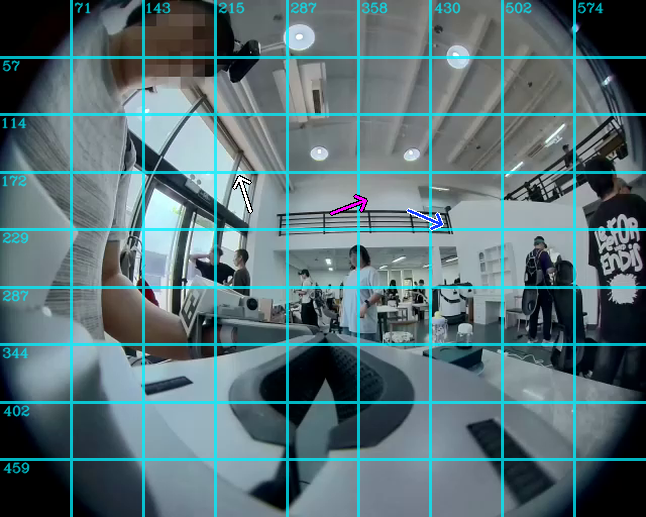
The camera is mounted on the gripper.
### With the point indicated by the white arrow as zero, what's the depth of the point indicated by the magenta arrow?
137 cm

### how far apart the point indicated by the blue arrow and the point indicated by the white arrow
639 cm

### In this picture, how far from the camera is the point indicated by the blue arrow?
442 cm

